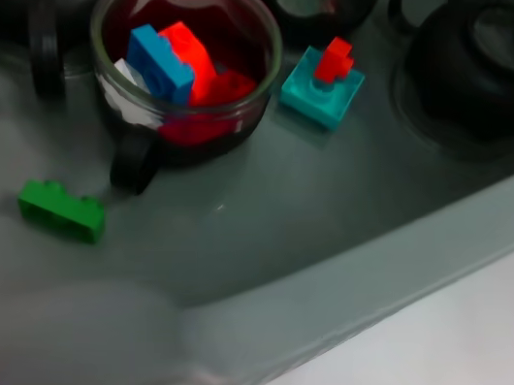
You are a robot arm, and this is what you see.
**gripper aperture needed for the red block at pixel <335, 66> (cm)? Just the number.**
1.5

